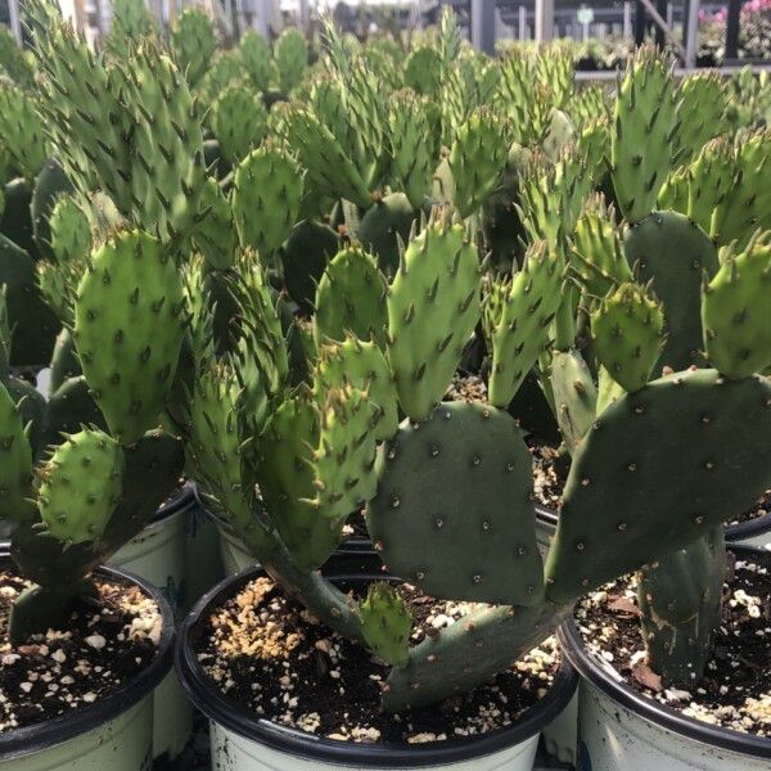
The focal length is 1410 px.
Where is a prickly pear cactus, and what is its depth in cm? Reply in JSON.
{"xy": [129, 332], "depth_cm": 63.1}
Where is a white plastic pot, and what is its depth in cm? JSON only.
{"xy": [174, 586], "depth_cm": 89.6}
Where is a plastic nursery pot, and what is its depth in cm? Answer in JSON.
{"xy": [334, 754], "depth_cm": 63.6}
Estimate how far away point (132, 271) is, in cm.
62.7
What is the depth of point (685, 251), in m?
0.674
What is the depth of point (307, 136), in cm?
90.3
